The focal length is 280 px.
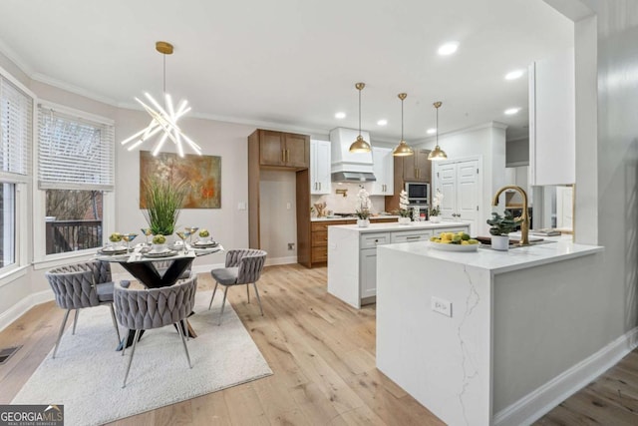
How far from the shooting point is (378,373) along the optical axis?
2018mm

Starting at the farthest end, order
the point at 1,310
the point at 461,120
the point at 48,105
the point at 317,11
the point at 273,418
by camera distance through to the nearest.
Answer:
the point at 461,120 → the point at 48,105 → the point at 1,310 → the point at 317,11 → the point at 273,418

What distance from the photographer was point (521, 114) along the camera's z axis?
4.99 meters

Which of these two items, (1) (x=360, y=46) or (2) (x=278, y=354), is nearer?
(2) (x=278, y=354)

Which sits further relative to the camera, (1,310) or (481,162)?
(481,162)

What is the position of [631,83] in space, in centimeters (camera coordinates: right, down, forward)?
(267, -111, 242)

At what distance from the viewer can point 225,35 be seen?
261 cm

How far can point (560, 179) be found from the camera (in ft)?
7.49

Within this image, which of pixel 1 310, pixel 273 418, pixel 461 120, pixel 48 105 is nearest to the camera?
pixel 273 418

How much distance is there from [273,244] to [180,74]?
3288 millimetres

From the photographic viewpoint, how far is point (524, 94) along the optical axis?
4074 millimetres

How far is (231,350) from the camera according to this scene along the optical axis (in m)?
2.34

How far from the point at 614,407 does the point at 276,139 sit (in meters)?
4.83

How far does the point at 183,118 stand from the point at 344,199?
3.52m

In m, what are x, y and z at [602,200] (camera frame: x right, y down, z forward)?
(2.11, -0.10, 2.11)

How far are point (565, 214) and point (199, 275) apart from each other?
5502mm

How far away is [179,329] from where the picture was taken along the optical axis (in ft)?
6.91

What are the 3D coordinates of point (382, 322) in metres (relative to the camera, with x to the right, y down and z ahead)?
(0.44, 0.77, 1.99)

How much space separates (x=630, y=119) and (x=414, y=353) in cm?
272

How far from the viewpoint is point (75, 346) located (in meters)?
2.39

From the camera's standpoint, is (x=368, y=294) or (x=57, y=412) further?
(x=368, y=294)

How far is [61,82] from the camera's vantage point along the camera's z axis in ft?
11.6

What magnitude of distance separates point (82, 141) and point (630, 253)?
20.3 feet
